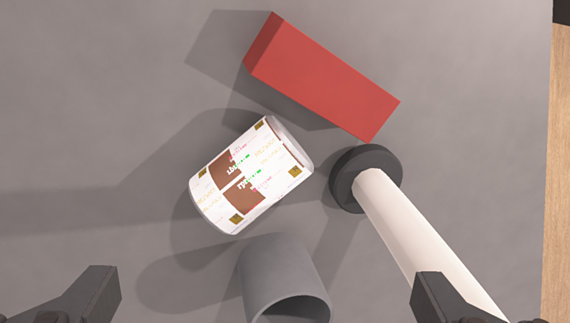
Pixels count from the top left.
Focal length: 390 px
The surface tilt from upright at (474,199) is 90 deg.
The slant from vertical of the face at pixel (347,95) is 90 deg.
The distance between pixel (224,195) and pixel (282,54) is 13.7 cm.
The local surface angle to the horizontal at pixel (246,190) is 18 deg.
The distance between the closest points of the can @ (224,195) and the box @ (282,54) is 2.7 cm.
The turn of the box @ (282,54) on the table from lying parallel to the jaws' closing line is 32 deg.
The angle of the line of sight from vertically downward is 33 deg.
